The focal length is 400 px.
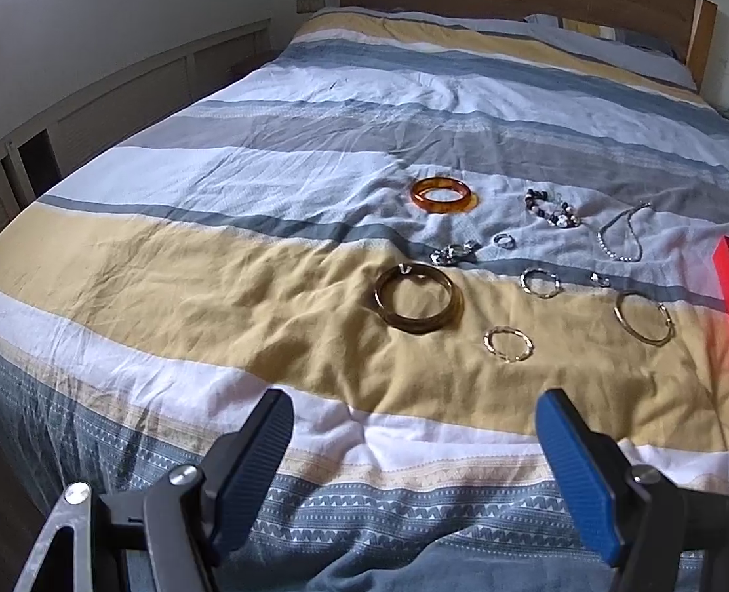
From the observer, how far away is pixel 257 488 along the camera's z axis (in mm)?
86

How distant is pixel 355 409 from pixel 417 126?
526 mm

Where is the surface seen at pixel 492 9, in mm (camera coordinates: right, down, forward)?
(542, -1319, 1436)

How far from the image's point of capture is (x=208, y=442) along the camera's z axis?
26.1 centimetres

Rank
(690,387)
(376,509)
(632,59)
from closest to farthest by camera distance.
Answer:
(376,509) → (690,387) → (632,59)

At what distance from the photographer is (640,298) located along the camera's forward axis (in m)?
0.341

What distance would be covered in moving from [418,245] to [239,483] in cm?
35.7

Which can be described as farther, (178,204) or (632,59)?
(632,59)

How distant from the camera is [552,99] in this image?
2.633 feet

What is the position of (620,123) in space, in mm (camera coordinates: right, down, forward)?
(567, -392, 712)

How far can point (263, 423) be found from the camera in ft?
0.319

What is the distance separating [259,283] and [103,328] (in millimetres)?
173

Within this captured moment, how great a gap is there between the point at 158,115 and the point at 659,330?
1.741 meters

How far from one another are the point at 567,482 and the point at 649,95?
4.662 ft

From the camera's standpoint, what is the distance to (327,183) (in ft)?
1.648

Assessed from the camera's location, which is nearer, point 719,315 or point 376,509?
point 376,509

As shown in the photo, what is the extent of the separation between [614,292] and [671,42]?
186.4cm

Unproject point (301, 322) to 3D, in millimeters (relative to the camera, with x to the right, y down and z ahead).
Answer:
(-53, 22, 336)

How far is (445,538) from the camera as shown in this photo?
195 millimetres

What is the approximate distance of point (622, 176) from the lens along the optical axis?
524mm

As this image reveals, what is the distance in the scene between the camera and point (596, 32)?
4.185ft

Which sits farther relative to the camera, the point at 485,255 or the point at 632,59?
the point at 632,59

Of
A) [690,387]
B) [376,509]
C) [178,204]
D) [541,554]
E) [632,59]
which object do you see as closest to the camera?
[541,554]
